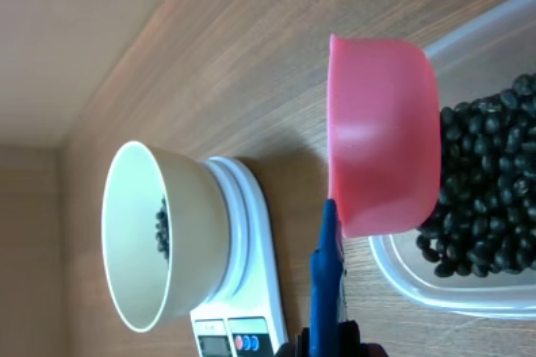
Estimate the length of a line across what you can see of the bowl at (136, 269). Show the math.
Physical span ≈ 13.9 cm
Opposite edges: (165, 150), (165, 322)
Apparent span = 322 - 150 = 172 px
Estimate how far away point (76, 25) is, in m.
0.613
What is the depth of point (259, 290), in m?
0.384
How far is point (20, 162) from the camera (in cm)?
99.3
